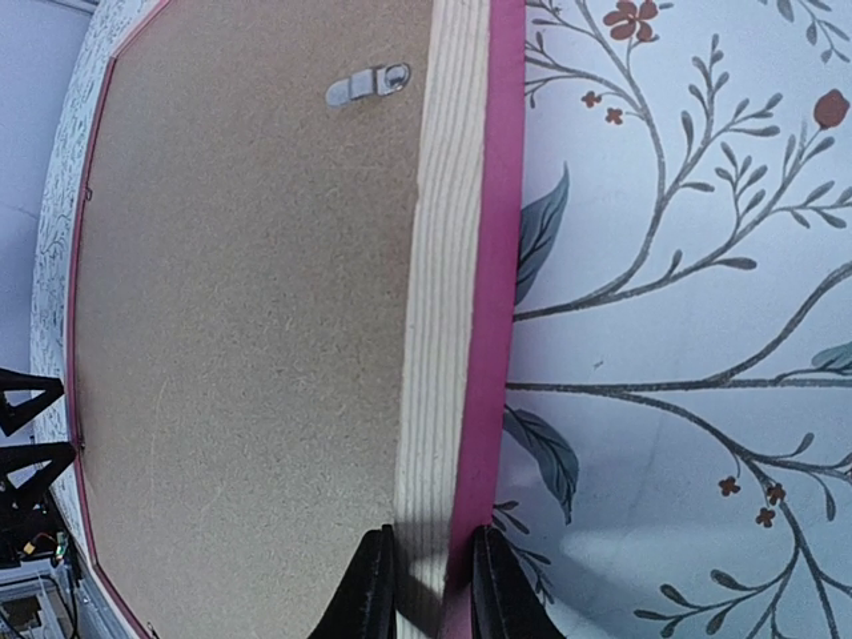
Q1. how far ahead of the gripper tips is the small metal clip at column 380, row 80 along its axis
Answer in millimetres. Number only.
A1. 59

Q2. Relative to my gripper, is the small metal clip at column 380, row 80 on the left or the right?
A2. left

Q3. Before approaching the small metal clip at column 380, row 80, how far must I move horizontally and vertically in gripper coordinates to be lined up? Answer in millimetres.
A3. 14 left, 97 up

